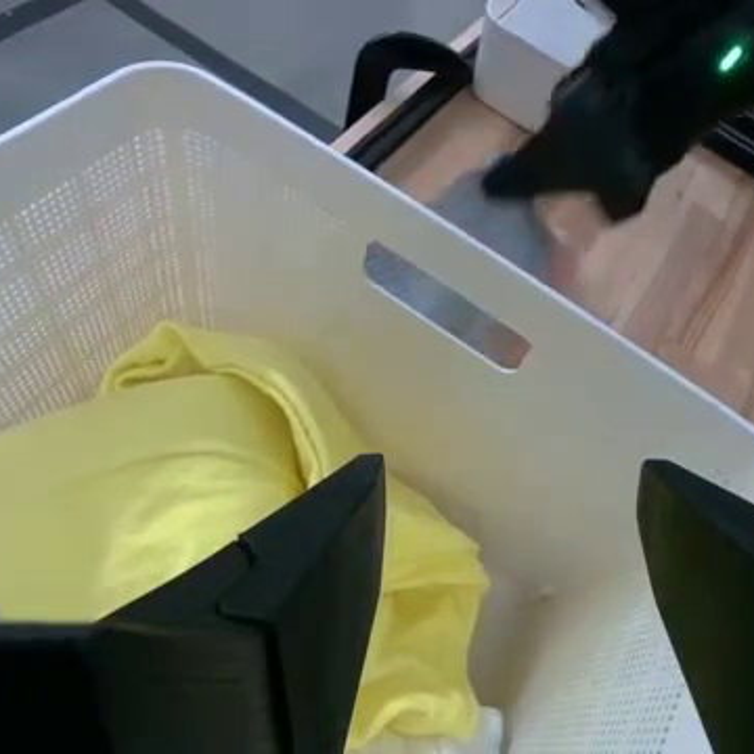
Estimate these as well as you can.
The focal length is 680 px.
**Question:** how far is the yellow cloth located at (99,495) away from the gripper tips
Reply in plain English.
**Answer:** Something like 20.3cm.

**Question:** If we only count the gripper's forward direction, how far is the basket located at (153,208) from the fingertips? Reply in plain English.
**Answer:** Approximately 22.0cm.

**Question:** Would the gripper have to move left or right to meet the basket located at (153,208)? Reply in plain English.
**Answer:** The basket located at (153,208)? left.

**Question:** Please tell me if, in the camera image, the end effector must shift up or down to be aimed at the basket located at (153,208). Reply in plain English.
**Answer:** Up, in the image.

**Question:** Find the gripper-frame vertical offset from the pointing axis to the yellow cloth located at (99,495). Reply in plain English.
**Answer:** Move 7.0cm down.

